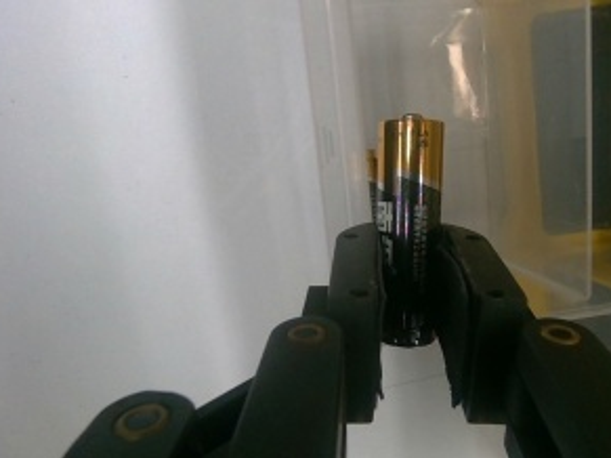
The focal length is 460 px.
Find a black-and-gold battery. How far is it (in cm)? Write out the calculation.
Location: (412, 211)
Opposite edges: (400, 345), (412, 115)
Size in pixels = √((412 - 400)² + (345 - 115)²) = 230 px
Real size ≈ 4.5 cm
Depth = focal length × real size / size in pixels = 460 × 4.5 / 230 = 9.0 cm
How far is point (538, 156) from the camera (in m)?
0.207
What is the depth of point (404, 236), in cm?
8.7
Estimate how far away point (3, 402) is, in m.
0.213
